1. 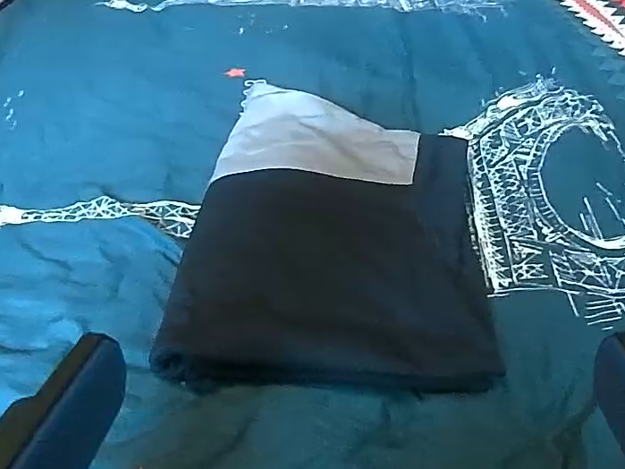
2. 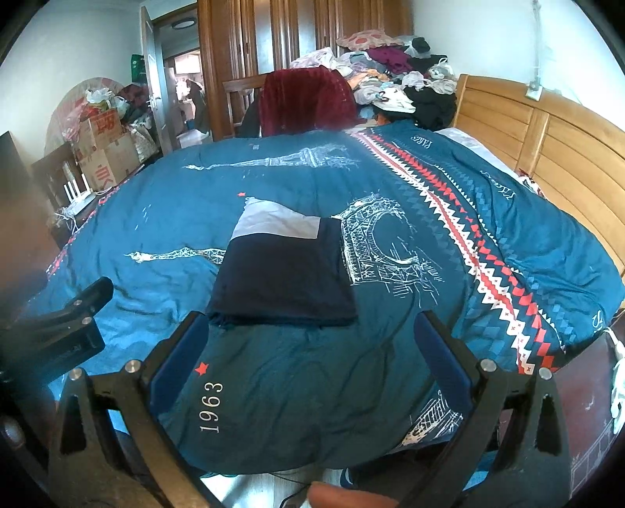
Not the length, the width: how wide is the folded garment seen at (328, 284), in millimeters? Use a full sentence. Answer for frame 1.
The width across the folded garment seen at (328, 284) works out to 252 millimetres.
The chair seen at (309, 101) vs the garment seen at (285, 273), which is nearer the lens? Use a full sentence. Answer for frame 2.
Between the chair seen at (309, 101) and the garment seen at (285, 273), the one more in the foreground is the garment.
